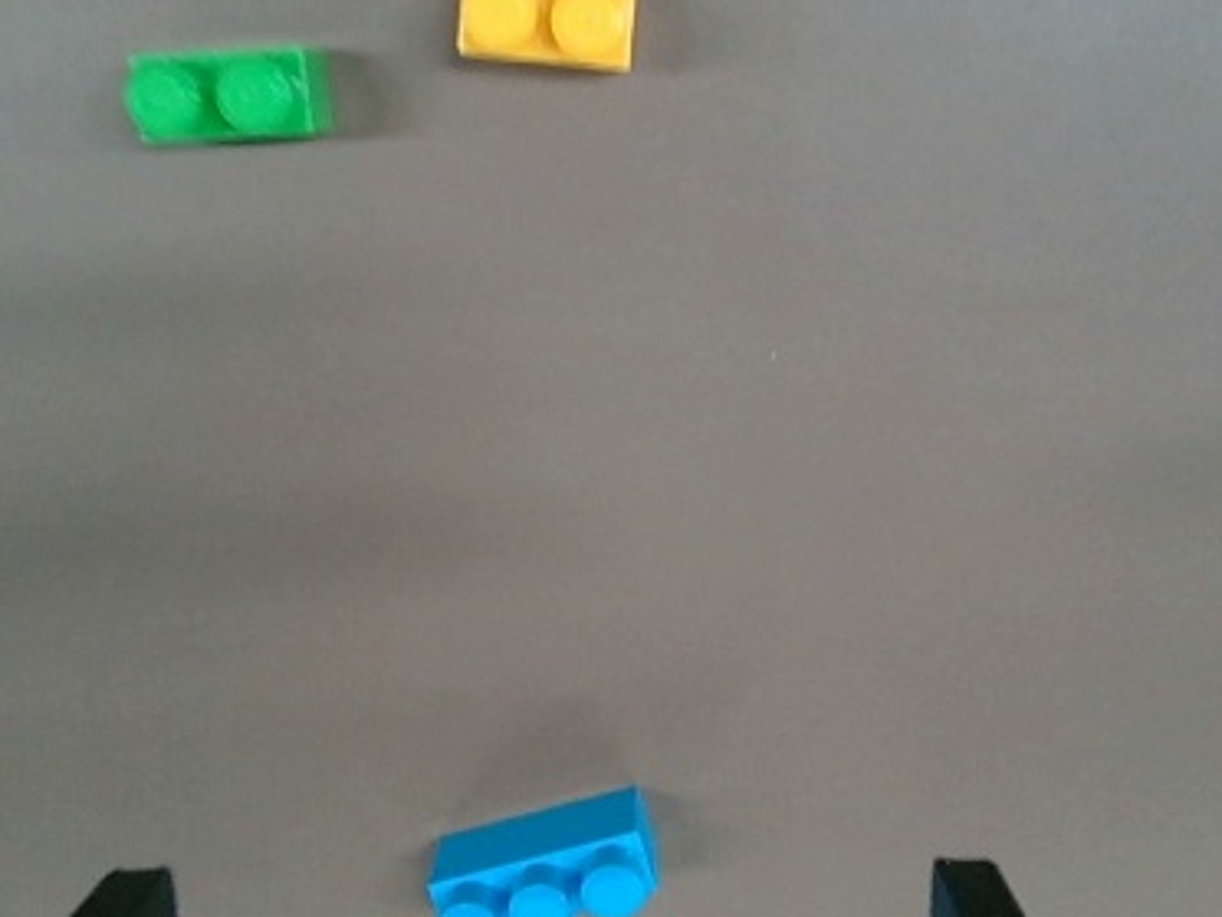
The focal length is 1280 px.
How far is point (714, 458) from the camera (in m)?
0.535
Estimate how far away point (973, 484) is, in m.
0.541
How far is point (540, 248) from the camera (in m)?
0.512
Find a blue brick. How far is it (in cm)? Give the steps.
Pixel: (540, 866)
Opposite edges: (430, 904), (656, 845)
Size in pixels = √((656 - 430)² + (904 - 845)²) = 234 px
True size ≈ 9.9 cm
Distance from the camera = focal length · true size / size in pixels = 1280 · 9.9 / 234 = 54.2 cm
